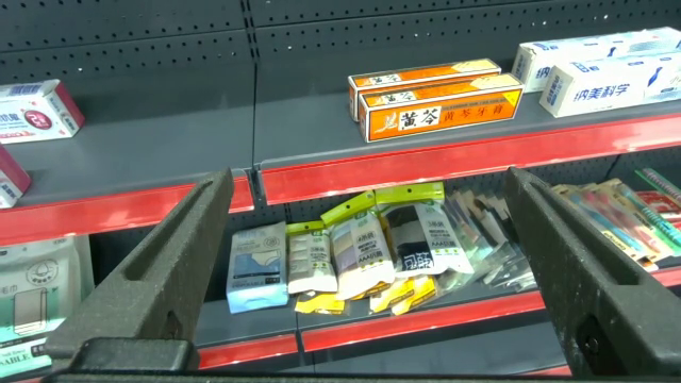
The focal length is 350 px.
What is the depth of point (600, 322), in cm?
8.0
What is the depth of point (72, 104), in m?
0.457
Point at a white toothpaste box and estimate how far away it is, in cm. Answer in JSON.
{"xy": [607, 84], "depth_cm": 41.1}
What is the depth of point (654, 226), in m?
0.764
